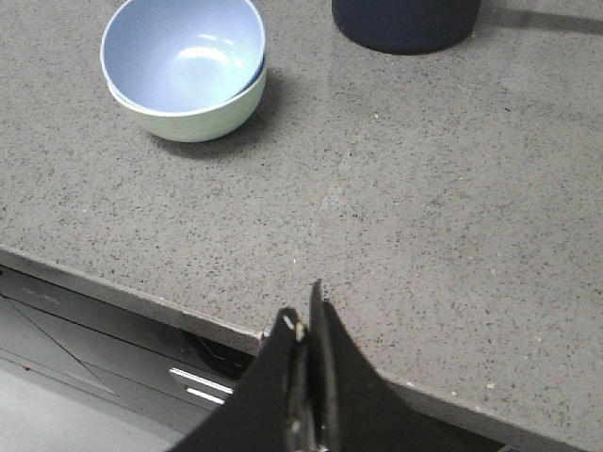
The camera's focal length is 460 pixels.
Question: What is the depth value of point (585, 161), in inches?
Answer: 14.9 inches.

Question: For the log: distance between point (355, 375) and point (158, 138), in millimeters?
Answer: 378 millimeters.

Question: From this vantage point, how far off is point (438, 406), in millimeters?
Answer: 279 millimeters.

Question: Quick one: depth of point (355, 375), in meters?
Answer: 0.081 meters.

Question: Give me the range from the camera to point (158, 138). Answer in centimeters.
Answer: 42.0 centimeters.

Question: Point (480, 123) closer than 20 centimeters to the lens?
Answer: No.

